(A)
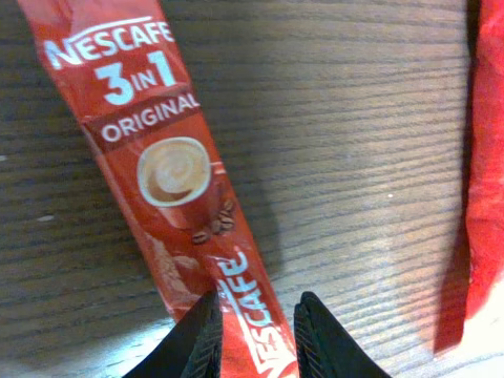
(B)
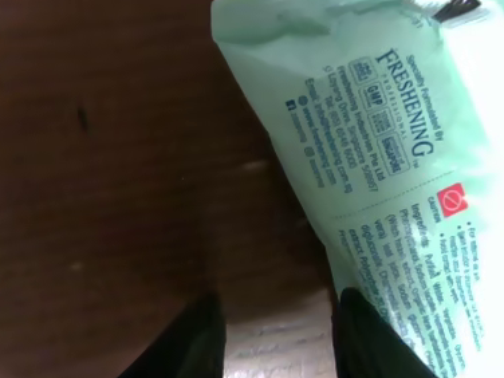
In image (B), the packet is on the right.
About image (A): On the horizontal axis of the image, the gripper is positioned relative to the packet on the right.
